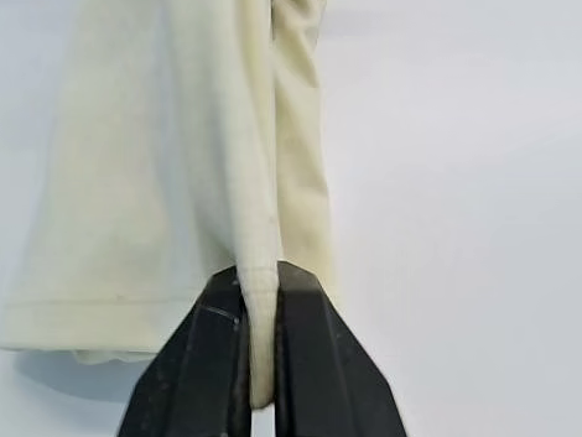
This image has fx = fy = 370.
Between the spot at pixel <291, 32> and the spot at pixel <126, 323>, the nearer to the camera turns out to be the spot at pixel <126, 323>.
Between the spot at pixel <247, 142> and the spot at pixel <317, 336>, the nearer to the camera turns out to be the spot at pixel <317, 336>.
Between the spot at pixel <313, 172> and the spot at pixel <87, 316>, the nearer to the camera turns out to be the spot at pixel <87, 316>.
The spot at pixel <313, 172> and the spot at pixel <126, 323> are 4.0 inches apart.
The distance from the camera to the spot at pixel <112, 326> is 5.3 inches.
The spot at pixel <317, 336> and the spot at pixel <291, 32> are 6.8 inches apart.
